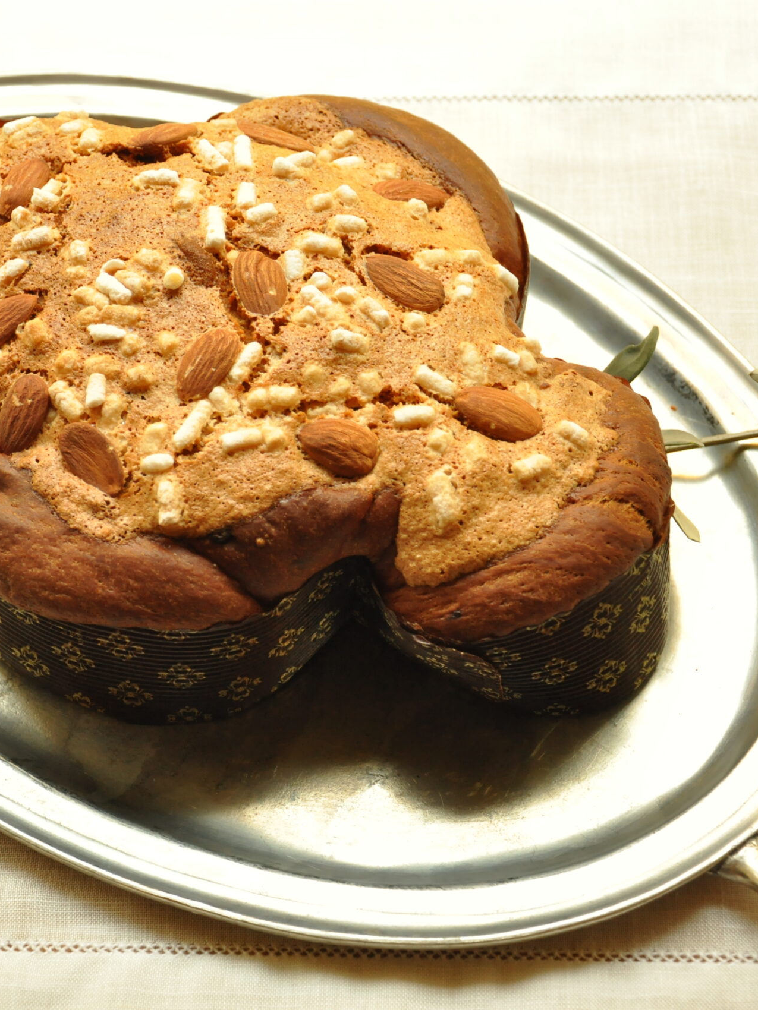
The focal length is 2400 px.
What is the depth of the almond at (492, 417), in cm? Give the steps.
Edge pixels: (459, 393), (538, 432)
Real span: about 2.4 cm
Apparent span = sqrt((538 - 459)^2 + (432 - 393)^2) = 88 px
Depth = focal length * real span / apparent span = 2400 * 2.4 / 88 = 65.5 cm
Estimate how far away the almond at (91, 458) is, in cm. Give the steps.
Edge pixels: (62, 430), (123, 485)
Real span: about 2.2 cm
Apparent span = sqrt((123 - 62)^2 + (485 - 430)^2) = 82 px
Depth = focal length * real span / apparent span = 2400 * 2.2 / 82 = 64.4 cm
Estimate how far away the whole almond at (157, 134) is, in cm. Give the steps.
Edge pixels: (125, 144), (197, 129)
Real span: about 2.1 cm
Apparent span = sqrt((197 - 125)^2 + (144 - 129)^2) = 74 px
Depth = focal length * real span / apparent span = 2400 * 2.1 / 74 = 68.1 cm
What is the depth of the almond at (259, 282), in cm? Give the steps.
Edge pixels: (259, 251), (259, 314)
Real span: about 1.8 cm
Apparent span = 314 - 251 = 63 px
Depth = focal length * real span / apparent span = 2400 * 1.8 / 63 = 68.6 cm
